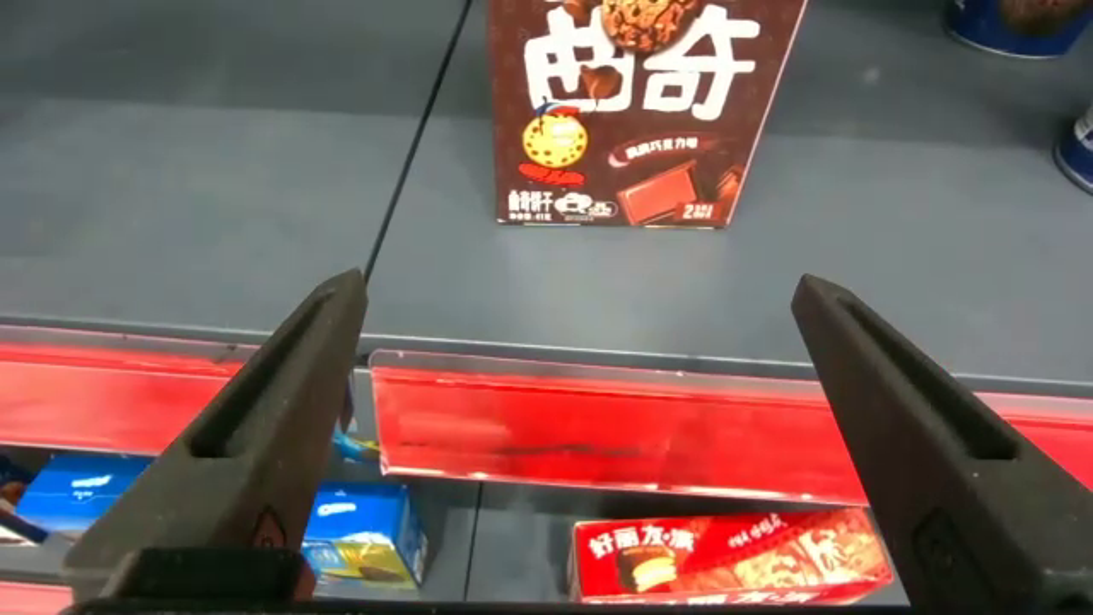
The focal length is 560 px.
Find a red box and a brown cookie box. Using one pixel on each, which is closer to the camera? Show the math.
Red box: pixel (735, 556), depth ≈ 45.6 cm
Brown cookie box: pixel (625, 111), depth ≈ 18.6 cm
Comparison: 18.6 < 45.6
Closer to the camera: brown cookie box
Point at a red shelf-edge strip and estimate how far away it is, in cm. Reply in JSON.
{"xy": [598, 434], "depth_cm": 19.1}
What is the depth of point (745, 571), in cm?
44.9
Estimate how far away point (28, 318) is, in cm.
19.2
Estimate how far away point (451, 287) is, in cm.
20.4
